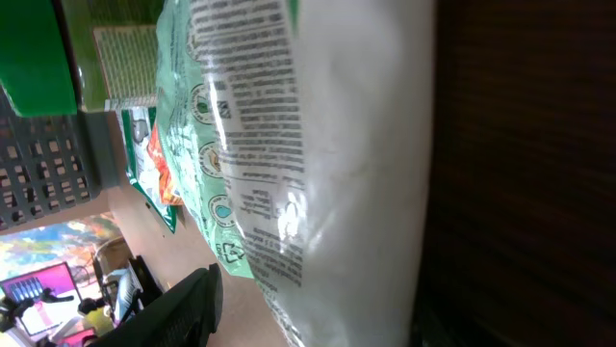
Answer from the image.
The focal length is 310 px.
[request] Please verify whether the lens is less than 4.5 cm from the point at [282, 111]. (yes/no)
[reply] no
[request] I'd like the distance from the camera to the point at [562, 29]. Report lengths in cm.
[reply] 6 cm, roughly.
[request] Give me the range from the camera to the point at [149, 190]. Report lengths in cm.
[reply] Maybe 30 cm.
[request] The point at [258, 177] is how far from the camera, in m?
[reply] Somewhere near 0.07 m.
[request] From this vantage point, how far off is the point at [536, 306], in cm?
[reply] It's roughly 7 cm from the lens.
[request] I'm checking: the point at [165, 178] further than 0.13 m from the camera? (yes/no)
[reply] yes
